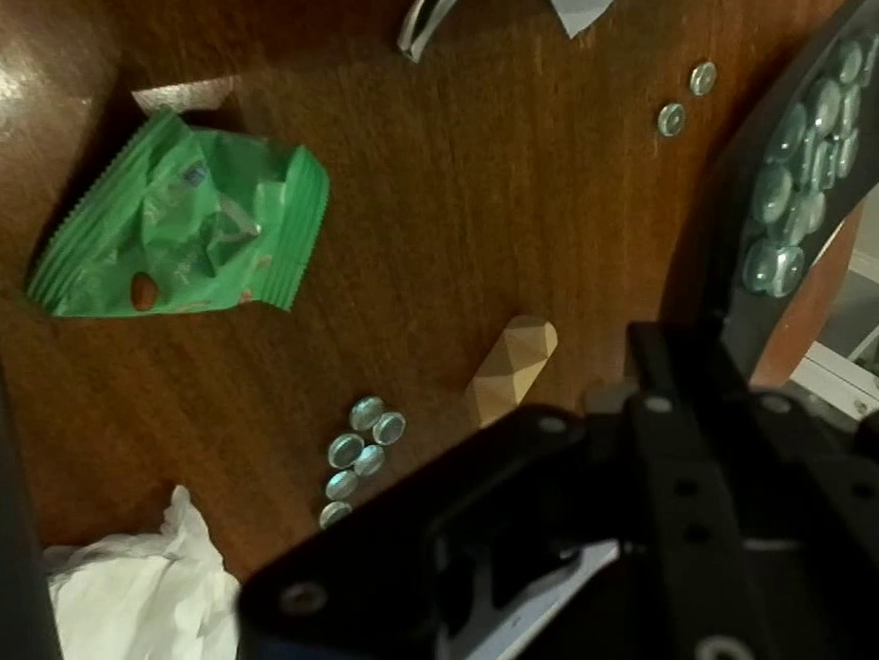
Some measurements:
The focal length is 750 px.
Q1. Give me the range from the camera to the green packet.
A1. 26.0 cm

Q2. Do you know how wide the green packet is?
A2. 8.5 cm

